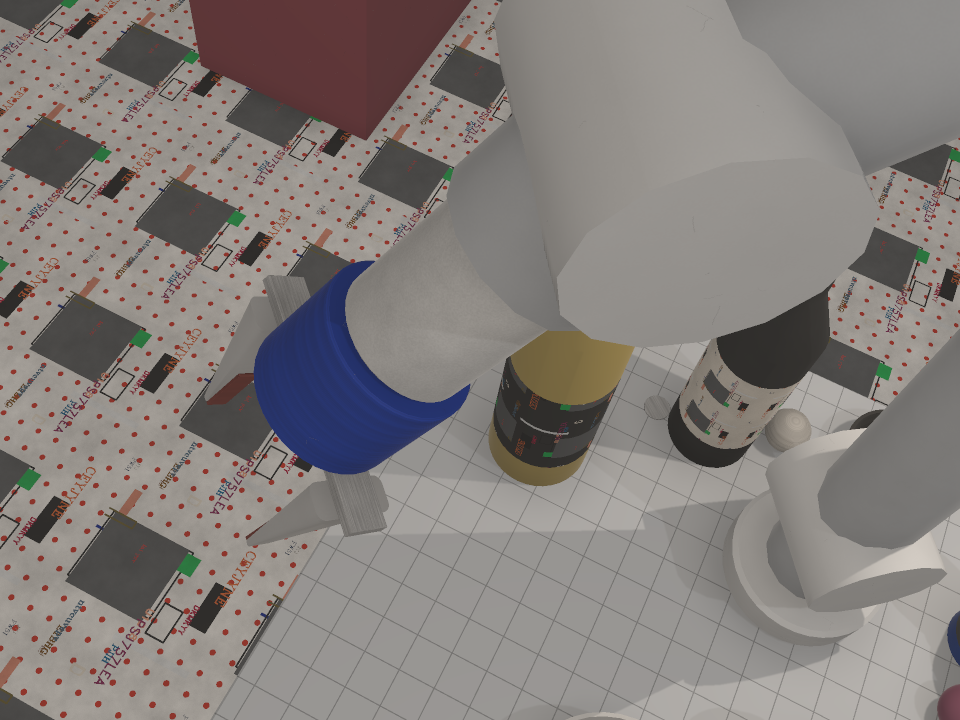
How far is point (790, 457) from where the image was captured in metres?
0.777

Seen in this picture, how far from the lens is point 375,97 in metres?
2.110

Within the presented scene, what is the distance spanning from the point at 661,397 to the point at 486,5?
5.584 feet

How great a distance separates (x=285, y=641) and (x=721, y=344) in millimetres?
409

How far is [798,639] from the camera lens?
0.835 meters

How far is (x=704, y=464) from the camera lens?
3.015 feet

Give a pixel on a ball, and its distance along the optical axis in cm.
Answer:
(788,429), 90.6 cm

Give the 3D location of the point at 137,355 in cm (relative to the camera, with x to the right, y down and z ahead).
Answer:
(-62.0, -0.8, 188.1)

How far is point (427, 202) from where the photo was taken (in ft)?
6.939

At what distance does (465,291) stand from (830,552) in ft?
1.558

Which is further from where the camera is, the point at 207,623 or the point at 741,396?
the point at 207,623

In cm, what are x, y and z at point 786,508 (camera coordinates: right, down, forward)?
(22.9, 11.1, 77.8)

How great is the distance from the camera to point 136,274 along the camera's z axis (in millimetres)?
1964

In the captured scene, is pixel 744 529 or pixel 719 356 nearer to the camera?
pixel 719 356

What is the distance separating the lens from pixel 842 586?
2.380ft

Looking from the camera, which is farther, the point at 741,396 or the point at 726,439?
the point at 726,439

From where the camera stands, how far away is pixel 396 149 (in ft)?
7.136

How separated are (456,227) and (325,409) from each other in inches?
4.06
